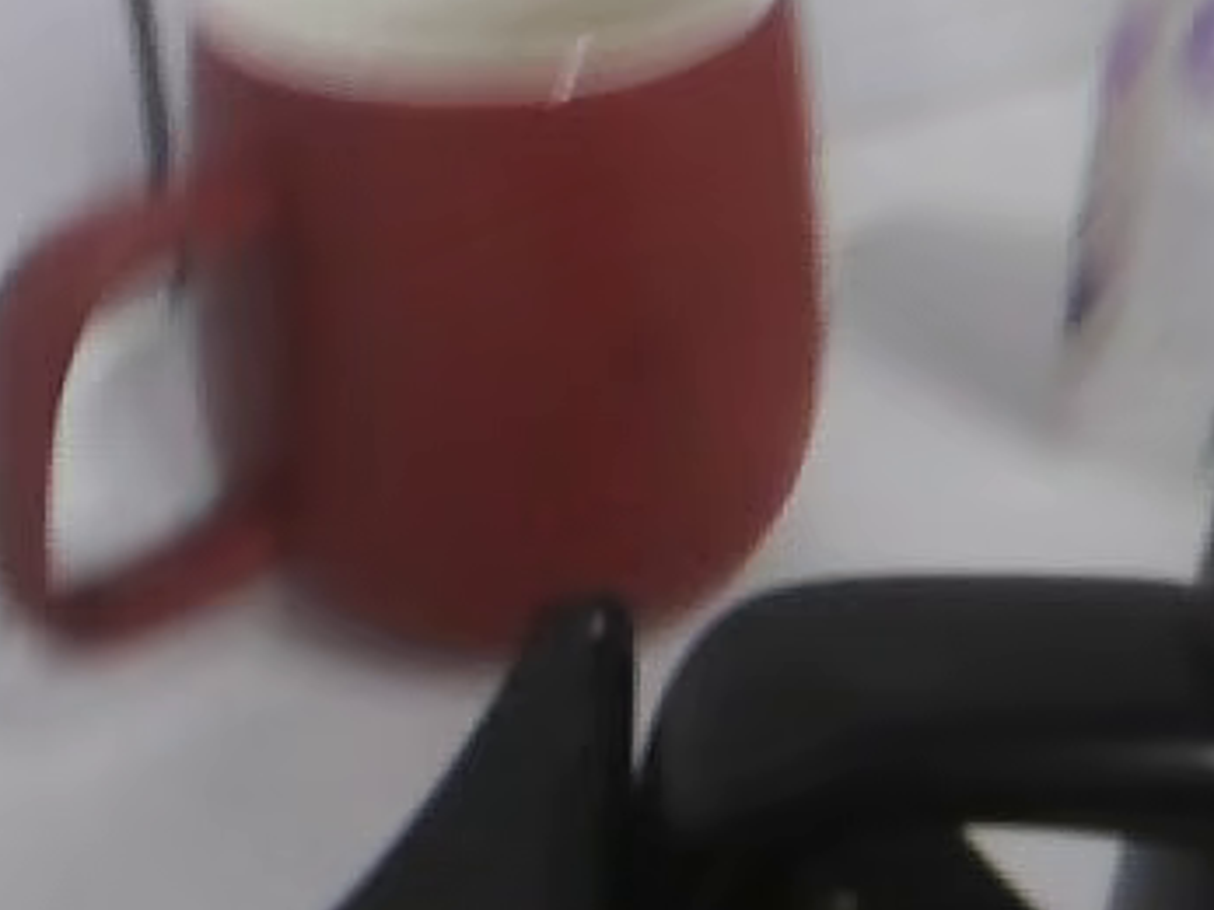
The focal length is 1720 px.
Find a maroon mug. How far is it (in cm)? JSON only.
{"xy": [488, 204], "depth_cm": 19.9}
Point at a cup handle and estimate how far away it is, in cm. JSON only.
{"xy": [208, 211], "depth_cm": 20.4}
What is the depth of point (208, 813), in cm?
21.0
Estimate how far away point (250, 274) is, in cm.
21.2
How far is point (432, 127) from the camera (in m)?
0.195
